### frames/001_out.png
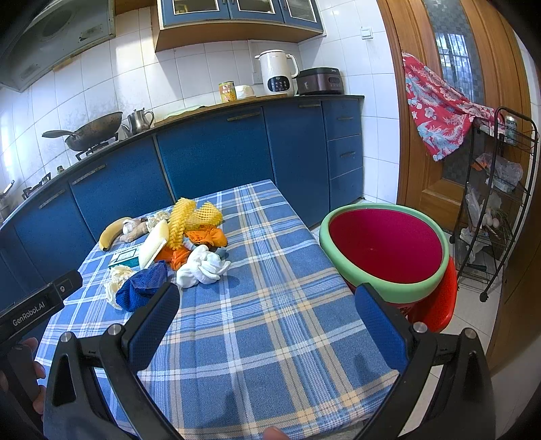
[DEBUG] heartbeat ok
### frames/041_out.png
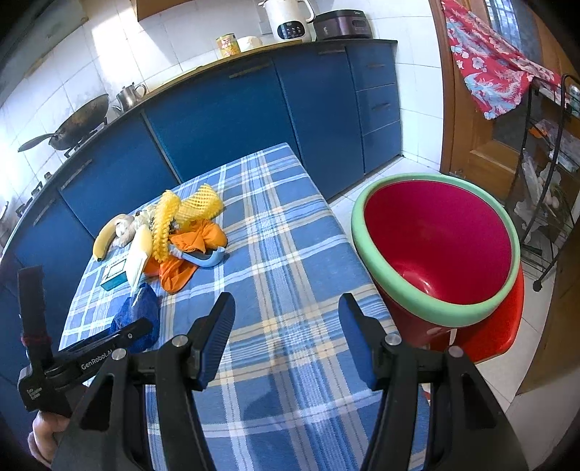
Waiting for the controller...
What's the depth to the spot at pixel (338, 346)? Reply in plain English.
In this image, the depth of the spot at pixel (338, 346) is roughly 15.7 cm.
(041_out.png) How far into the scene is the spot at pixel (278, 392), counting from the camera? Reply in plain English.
The distance from the camera to the spot at pixel (278, 392) is 14.2 cm.
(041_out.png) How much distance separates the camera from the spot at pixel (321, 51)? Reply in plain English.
The range from the camera to the spot at pixel (321, 51) is 64.7 cm.
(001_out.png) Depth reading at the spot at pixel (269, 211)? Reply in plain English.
The range from the camera to the spot at pixel (269, 211) is 42.1 cm.
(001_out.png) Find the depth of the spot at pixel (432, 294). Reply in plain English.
The picture puts the spot at pixel (432, 294) at a depth of 27.8 cm.
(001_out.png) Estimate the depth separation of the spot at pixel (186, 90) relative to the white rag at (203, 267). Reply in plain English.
The camera's distance to the spot at pixel (186, 90) is greater than its distance to the white rag at (203, 267) by 75.9 cm.
